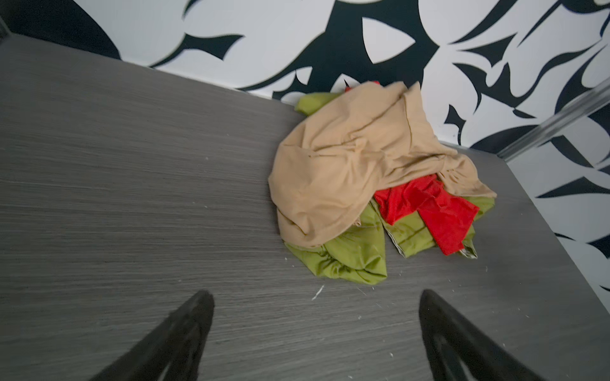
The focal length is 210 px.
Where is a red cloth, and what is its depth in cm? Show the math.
Pixel: (448, 213)
Edge pixels: (392, 188), (468, 230)
Size in pixels = √((468 − 392)² + (230 − 188)²) = 87 px
Real size ≈ 15.0 cm
Depth = focal length × real size / size in pixels = 210 × 15.0 / 87 = 36.2 cm
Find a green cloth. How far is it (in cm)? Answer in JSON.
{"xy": [312, 101], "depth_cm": 39.2}
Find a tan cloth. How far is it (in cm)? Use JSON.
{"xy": [365, 146], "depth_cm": 33.8}
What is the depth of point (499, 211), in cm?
52.6
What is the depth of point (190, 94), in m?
0.37
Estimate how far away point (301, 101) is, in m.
0.39
